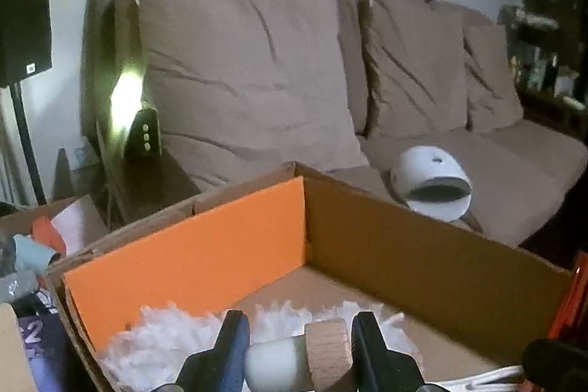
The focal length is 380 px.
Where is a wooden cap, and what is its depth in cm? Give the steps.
Location: (327, 340)
Edges: (308, 362), (351, 355)
Size in pixels = √((351 - 308)² + (362 - 355)²) = 44 px
True size ≈ 1.2 cm
Distance = focal length · true size / size in pixels = 380 · 1.2 / 44 = 10.4 cm
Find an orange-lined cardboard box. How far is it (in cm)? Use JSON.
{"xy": [293, 234], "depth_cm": 36.7}
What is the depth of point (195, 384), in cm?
8.1
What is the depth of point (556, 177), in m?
1.138
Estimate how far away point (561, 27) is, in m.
1.856
